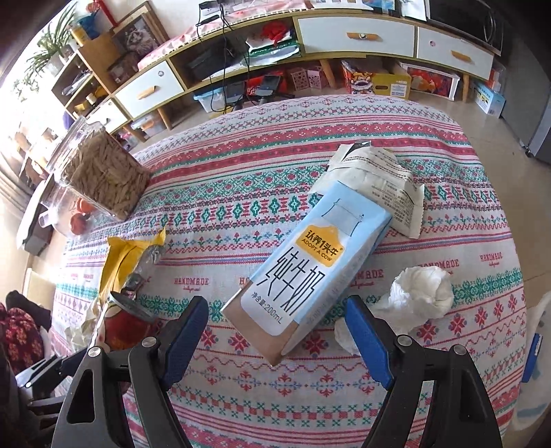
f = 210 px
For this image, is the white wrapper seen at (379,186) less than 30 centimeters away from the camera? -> yes
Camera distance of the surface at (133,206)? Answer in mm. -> Close to 236 millimeters.
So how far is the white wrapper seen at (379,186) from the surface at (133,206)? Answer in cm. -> My estimate is 28.7 centimeters.
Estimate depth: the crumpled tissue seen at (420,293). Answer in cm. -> 10.2 centimeters.
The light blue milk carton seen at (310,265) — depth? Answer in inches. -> It's roughly 4.8 inches from the lens.
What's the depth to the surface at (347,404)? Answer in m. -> The camera is 0.110 meters from the surface at (347,404).
